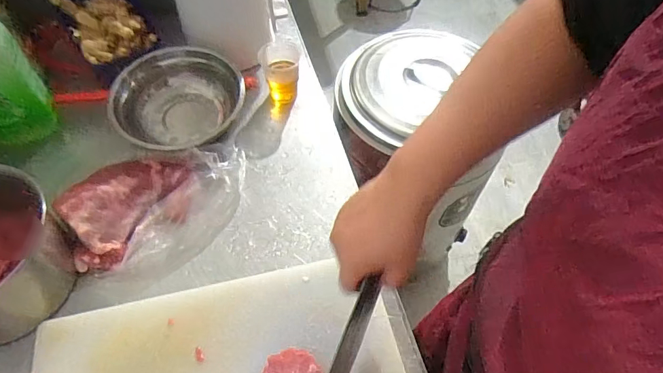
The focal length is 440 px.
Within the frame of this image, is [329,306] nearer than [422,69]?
Yes

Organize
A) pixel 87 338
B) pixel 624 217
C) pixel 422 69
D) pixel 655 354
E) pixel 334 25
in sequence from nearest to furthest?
pixel 655 354, pixel 624 217, pixel 87 338, pixel 422 69, pixel 334 25

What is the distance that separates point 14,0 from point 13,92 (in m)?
0.20

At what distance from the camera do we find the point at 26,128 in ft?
2.04

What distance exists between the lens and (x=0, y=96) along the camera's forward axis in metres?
0.57

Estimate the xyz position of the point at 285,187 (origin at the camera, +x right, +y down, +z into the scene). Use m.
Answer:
(-0.064, 0.001, 0.621)

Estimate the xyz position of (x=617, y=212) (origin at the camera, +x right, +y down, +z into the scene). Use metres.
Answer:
(0.115, 0.010, 0.179)

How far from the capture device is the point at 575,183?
20.2 cm

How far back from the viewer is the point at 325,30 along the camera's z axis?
198.7 cm

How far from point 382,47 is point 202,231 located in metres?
0.63

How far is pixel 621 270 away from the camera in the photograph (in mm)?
172

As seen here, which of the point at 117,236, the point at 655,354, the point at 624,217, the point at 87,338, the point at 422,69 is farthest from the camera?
the point at 422,69

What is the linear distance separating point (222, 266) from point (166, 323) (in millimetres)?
91

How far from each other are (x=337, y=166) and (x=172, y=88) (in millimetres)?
279

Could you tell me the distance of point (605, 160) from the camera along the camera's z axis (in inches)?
7.46

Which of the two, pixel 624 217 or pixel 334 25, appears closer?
pixel 624 217

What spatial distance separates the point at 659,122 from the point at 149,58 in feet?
2.09

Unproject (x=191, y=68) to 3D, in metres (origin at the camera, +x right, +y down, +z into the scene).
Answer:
(-0.216, -0.182, 0.682)

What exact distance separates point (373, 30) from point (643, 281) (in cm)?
218.1

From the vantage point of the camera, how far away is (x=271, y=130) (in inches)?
26.69

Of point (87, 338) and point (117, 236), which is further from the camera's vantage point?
point (117, 236)

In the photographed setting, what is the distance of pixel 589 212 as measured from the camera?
18.9cm

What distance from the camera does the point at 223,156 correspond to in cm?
61.0
